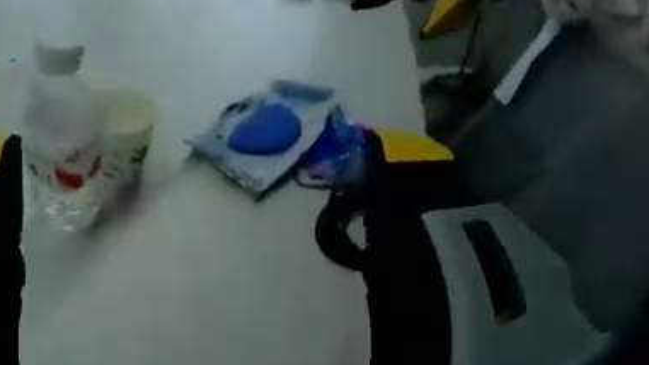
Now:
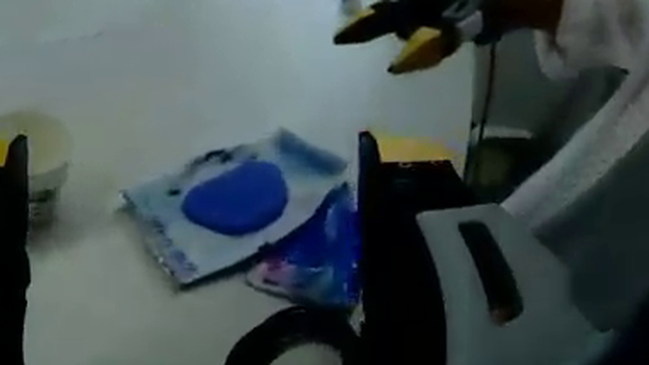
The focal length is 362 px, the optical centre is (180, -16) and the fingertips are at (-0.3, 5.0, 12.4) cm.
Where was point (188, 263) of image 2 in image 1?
[255, 179]
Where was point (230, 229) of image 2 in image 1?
[271, 151]
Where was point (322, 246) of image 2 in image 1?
[340, 144]
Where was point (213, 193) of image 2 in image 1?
[247, 131]
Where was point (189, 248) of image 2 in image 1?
[251, 169]
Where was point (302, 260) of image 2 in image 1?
[330, 156]
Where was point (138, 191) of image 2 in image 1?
[196, 140]
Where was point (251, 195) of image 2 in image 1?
[274, 127]
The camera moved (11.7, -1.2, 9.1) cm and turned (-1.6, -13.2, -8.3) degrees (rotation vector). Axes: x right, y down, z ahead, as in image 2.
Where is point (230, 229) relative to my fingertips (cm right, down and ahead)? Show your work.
In image 1: (271, 151)
Lens distortion: large, but it mostly cancels out here
With the camera's turn undone = (271, 151) rotated by (1.6, 13.2, 8.3) degrees = (337, 170)
Parallax in x = 337 - 230 = 107 px
Pixels from centre = 337 - 180 = 157 px
Depth = (focal length * move right - pixels from centre * move ahead) / parallax = (362 * 11.7 - 157 * 9.1) / 107 = (4235.4 - 1428.7) / 107 = 2806.7 / 107 = 26.2 cm
Right of the camera ~ 4.5 cm
Down from the camera ~ 21.4 cm
Offset = (right, down, depth) - fingertips = (4.5, 21.4, 26.2) - (-0.3, 5.0, 12.4) = (4.8, 16.4, 13.8) cm
Would closing now pinch that exact spot? no
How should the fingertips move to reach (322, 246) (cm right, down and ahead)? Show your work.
In image 1: (340, 144)
Lens distortion: too large to triangulate
Estimated depth ~ 22.8 cm
Right of the camera ~ 12.0 cm
Down from the camera ~ 22.1 cm
Offset = (right, down, depth) - fingertips = (12.0, 22.1, 22.8) - (-0.3, 5.0, 12.4) = (12.3, 17.1, 10.4) cm
Would closing now pinch that exact spot? no
